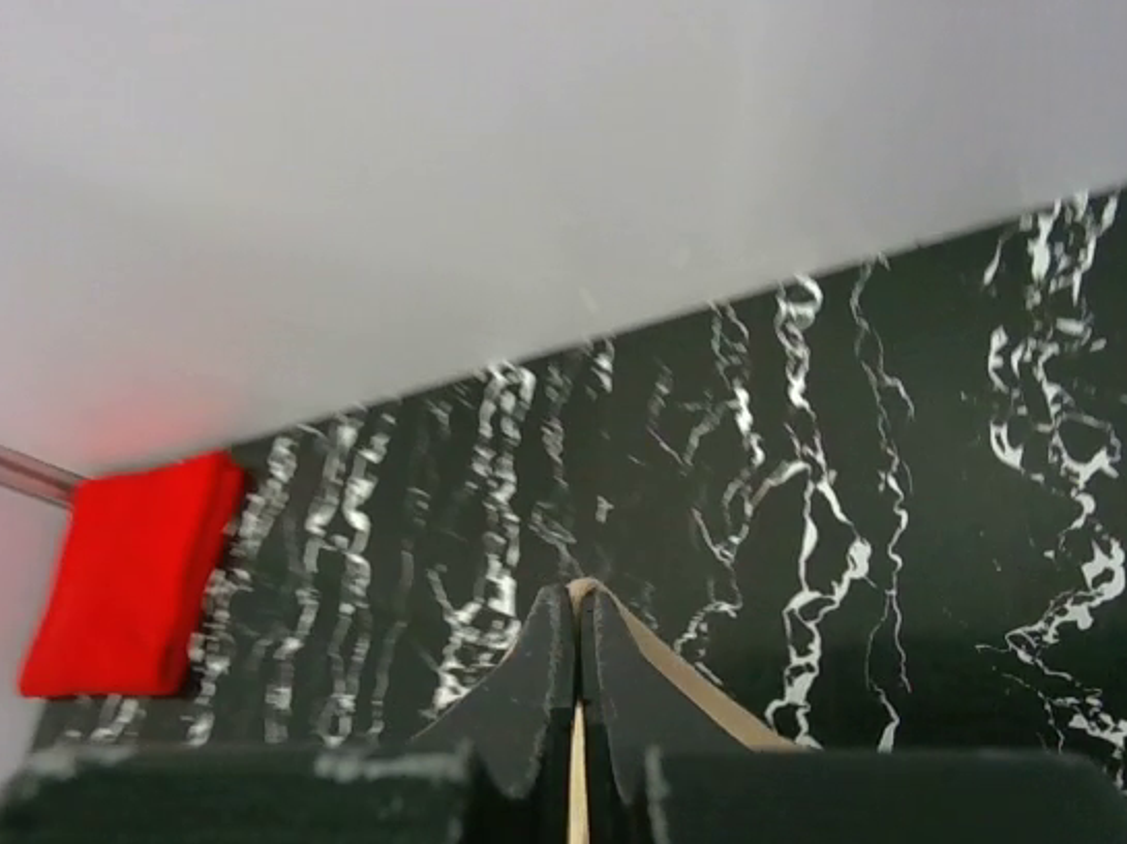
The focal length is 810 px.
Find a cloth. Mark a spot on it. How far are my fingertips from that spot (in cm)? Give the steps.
Where the fingertips would meet: pixel (577, 611), depth ≈ 14.9 cm
Cloth: pixel (145, 538), depth ≈ 72.2 cm
Forward = object depth - fingertip depth = 72.2 - 14.9 = 57.3 cm
Right of the fingertips ≈ -39.5 cm
Down from the fingertips ≈ 1.1 cm
Distance = sqrt(forward^2 + right^2 + down^2) = sqrt(57.3^2 + (-39.5)^2 + 1.1^2) = 69.6 cm
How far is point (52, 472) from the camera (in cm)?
81.3
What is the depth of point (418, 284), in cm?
52.1
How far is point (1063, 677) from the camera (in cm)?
34.5
